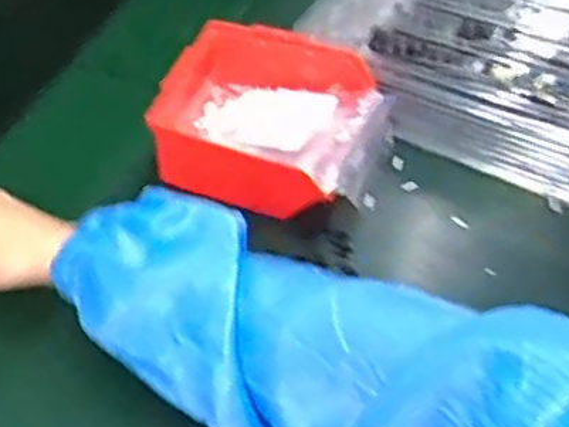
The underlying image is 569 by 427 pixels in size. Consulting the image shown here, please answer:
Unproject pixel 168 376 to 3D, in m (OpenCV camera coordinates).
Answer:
(-0.061, 0.085, 0.425)

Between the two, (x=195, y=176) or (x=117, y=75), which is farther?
(x=117, y=75)

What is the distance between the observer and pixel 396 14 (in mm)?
642

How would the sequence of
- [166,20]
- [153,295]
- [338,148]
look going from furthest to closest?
[166,20], [338,148], [153,295]

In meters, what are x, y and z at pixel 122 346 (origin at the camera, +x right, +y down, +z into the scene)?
(-0.086, 0.071, 0.432)

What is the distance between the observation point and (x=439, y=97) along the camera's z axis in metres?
0.595

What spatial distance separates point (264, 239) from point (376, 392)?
0.207 meters

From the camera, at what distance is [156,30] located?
2.267ft

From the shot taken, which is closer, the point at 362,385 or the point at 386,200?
the point at 362,385

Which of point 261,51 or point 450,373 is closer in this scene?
point 450,373

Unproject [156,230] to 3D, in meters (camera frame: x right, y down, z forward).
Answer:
(-0.070, 0.009, 0.443)

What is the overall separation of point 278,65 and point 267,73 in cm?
1.3

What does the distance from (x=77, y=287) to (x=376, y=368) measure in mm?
168

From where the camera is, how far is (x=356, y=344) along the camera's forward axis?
0.380m

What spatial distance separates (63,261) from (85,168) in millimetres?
197

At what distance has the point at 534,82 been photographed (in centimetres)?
58.3

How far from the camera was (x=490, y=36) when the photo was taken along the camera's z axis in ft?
2.024

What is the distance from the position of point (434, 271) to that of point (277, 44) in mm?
197

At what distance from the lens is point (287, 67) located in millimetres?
616

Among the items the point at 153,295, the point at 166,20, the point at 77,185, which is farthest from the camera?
the point at 166,20

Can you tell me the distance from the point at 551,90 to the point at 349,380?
0.292m

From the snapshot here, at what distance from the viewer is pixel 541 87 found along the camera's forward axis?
0.582 metres

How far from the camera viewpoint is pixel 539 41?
61.7 centimetres
